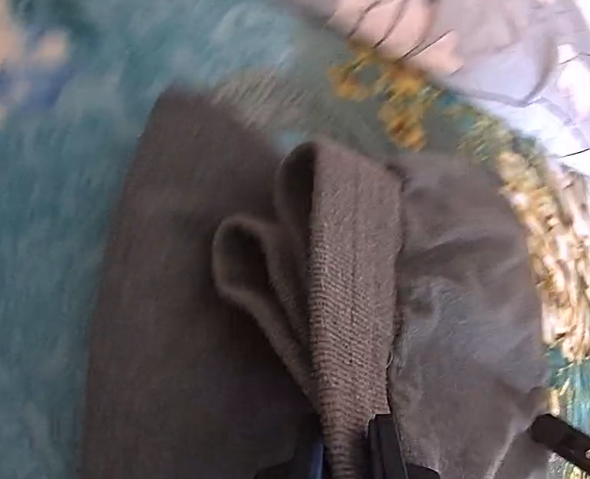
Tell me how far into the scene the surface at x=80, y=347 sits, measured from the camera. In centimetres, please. I'd say 17.9 centimetres.
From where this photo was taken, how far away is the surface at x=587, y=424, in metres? 0.453 metres, roughly.
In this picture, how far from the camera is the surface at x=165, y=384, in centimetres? It's roughly 18.7 centimetres from the lens.
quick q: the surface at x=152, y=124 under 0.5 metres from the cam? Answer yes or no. Yes
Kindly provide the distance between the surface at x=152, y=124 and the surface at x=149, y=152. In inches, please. Roughly 0.7 inches.
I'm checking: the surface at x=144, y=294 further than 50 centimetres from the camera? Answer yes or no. No
